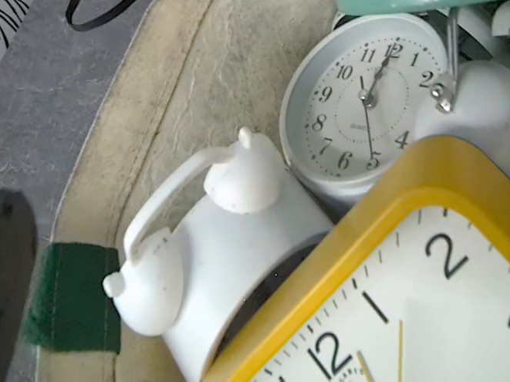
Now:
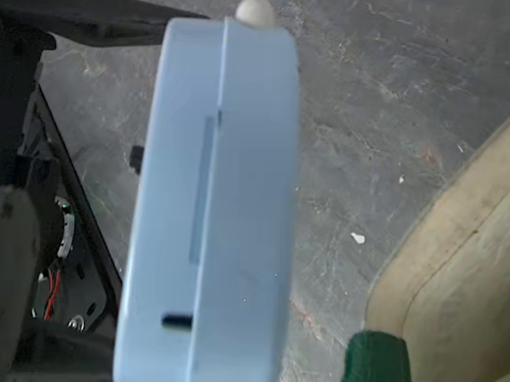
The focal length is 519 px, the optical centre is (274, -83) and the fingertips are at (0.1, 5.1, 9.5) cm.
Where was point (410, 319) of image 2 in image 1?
[123, 230]
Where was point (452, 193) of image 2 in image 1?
[115, 103]
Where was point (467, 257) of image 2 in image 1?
[169, 161]
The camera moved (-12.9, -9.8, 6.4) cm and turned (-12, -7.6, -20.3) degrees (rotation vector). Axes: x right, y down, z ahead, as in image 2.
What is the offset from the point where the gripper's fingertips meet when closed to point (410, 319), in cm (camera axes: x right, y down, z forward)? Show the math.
Same point in image 1: (123, 230)
Lens distortion: small
Without the rotation = (123, 230) rotated by (12, 7.6, 20.3) degrees = (135, 40)
Parallax in y = 40 − 319 = -279 px
Pixels from centre = 40 − (-83) = 123 px
Depth = (focal length × move down − pixels from centre × move ahead) / parallax = (519 × (-9.8) − 123 × 6.4) / (-279) = (-5086.2 − 787.2) / (-279) = -5873.4 / (-279) = 21.1 cm
Right of the camera ≈ 5.6 cm
Down from the camera ≈ 15.3 cm
Offset = (right, down, depth) − fingertips = (5.6, 15.3, 21.1) − (0.1, 5.1, 9.5) = (5.5, 10.2, 11.6) cm
Between the fingers? no
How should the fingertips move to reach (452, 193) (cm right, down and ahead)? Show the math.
Same point in image 1: (115, 103)
Lens distortion: small
Without the rotation = (115, 103) rotated by (12, 7.6, 20.3) degrees = (160, -64)
Parallax in x = 160 − 452 = -292 px
Pixels from centre = 160 − 274 = -114 px
Depth = (focal length × move right − pixels from centre × move ahead) / parallax = (519 × (-12.9) − (-114) × 6.4) / (-292) = (-6695.1 − (-729.6)) / (-292) = -5965.5 / (-292) = 20.4 cm
Right of the camera ≈ 7.0 cm
Down from the camera ≈ 10.1 cm
Offset = (right, down, depth) − fingertips = (7.0, 10.1, 20.4) − (0.1, 5.1, 9.5) = (6.9, 5.0, 10.9) cm
Between the fingers? no
